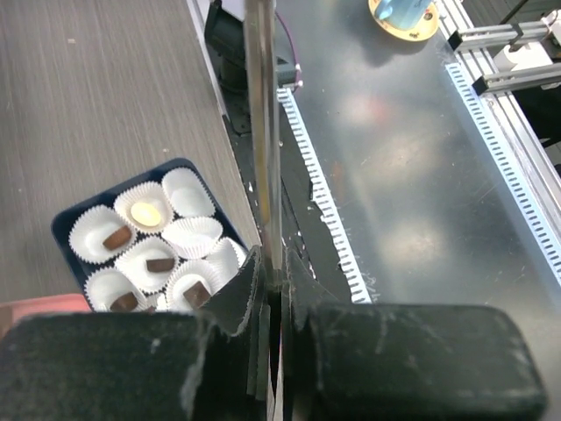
Operator: How far away from the viewer does the spot at column 236, row 73 sit?
Robot: 511 mm
Operator: How far from the camera would you say the spot at column 340, row 239 is?
Robot: 520 mm
Operator: From the spot at column 236, row 73, how far is the spot at column 337, row 203?
Robot: 250 mm
Operator: what depth is the spot at column 337, row 203 at
Robot: 538 mm
Operator: depth of the spot at column 57, row 322
Robot: 33 mm
